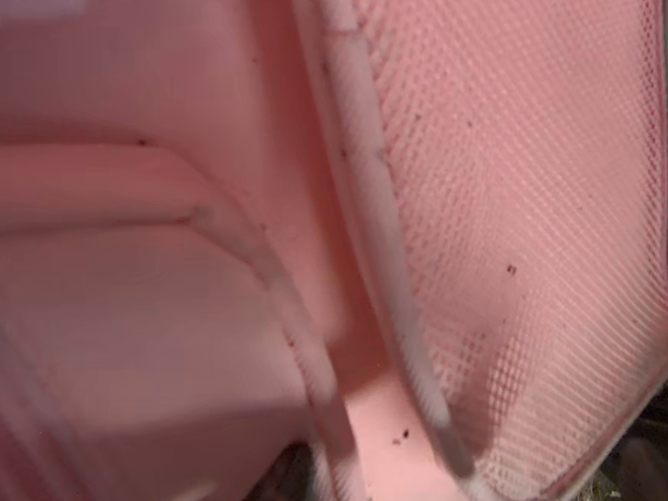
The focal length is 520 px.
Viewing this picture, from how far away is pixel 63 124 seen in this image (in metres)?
0.073

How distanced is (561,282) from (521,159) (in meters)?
0.031

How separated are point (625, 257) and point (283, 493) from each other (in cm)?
9.1

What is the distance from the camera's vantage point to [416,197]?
0.282 ft

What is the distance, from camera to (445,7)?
7.6cm

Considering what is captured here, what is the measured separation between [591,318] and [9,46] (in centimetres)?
11.5

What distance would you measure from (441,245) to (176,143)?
4.4 cm

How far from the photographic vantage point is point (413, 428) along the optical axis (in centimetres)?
10.6

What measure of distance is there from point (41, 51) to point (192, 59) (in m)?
0.016

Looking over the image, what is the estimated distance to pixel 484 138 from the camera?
0.089 m

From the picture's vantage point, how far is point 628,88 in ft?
0.354

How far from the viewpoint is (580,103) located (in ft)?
0.328

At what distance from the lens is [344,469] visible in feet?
0.303

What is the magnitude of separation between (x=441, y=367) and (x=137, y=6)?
0.071 metres

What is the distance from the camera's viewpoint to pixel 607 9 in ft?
0.323

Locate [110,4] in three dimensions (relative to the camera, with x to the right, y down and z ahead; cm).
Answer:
(-2.6, -2.8, 6.7)

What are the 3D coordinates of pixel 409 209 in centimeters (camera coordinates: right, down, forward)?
(1.3, -0.7, 8.6)

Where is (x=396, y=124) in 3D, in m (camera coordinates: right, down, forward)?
(0.010, -0.019, 0.080)
